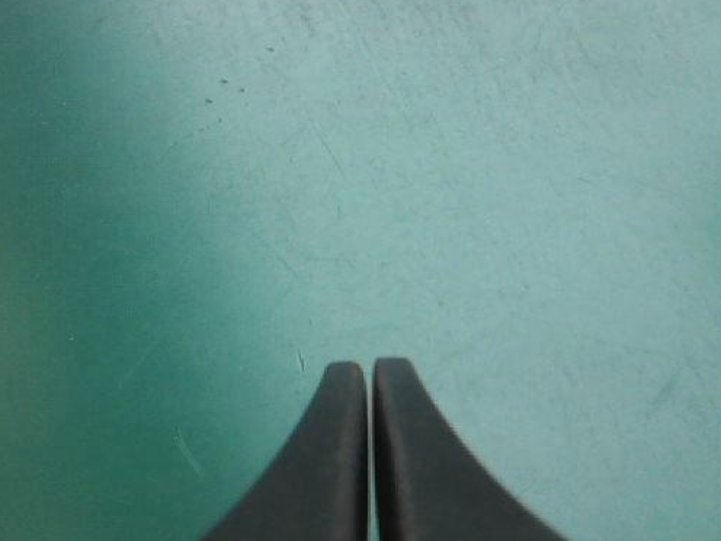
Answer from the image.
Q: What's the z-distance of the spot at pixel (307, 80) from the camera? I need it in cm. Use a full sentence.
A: In camera coordinates, the spot at pixel (307, 80) has a depth of 35.6 centimeters.
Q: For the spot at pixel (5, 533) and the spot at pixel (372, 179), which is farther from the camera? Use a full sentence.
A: Of the two, the spot at pixel (5, 533) and the spot at pixel (372, 179), the farther is the spot at pixel (372, 179).
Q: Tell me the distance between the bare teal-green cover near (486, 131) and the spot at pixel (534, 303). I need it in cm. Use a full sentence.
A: The bare teal-green cover near (486, 131) and the spot at pixel (534, 303) are 8.9 centimeters apart.
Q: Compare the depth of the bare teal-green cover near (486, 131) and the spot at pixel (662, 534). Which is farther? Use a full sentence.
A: Between the bare teal-green cover near (486, 131) and the spot at pixel (662, 534), the one lying at greater depth is the bare teal-green cover near (486, 131).
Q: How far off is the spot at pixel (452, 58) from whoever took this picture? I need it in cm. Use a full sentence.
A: The depth of the spot at pixel (452, 58) is 36.1 centimeters.
